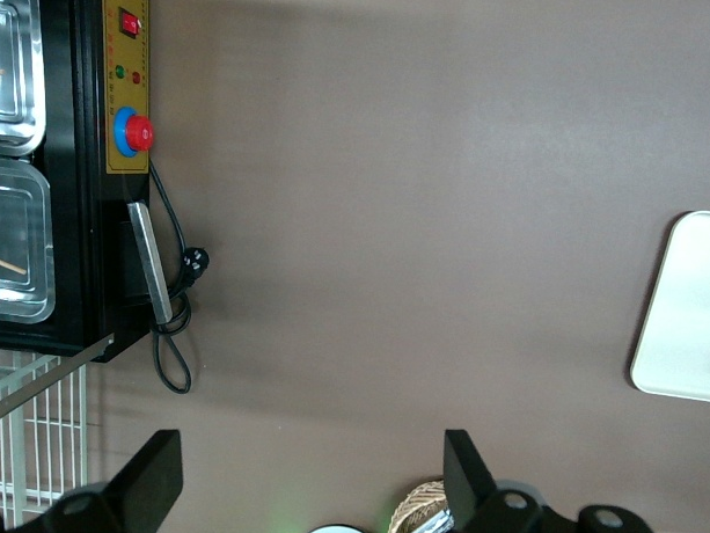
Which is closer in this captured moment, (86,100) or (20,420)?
(86,100)

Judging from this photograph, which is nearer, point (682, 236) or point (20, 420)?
point (682, 236)

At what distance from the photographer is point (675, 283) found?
0.576 m

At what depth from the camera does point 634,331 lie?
23.58 inches

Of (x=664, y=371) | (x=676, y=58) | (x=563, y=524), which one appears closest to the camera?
(x=563, y=524)

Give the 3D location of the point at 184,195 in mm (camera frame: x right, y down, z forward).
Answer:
(-230, -96, 609)

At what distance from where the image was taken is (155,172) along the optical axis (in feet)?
1.977

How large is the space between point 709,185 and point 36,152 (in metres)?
0.776

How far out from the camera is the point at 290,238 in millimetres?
610

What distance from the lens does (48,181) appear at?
47.3cm

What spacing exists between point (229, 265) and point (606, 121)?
521 mm

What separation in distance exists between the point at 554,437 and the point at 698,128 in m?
0.446

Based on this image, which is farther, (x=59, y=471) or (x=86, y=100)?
(x=59, y=471)

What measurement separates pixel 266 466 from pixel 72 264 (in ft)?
1.329

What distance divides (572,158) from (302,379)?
469 mm

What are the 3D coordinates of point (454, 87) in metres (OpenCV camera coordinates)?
(0.123, -0.221, 0.557)

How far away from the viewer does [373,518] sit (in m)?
0.686

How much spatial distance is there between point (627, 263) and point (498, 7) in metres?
0.360

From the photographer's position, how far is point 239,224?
0.612m

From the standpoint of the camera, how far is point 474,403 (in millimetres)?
635

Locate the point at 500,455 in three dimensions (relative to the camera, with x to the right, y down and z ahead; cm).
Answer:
(21.4, 27.8, 64.9)

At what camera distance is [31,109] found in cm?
46.1

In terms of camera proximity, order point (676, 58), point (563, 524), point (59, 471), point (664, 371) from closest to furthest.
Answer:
point (563, 524), point (676, 58), point (664, 371), point (59, 471)
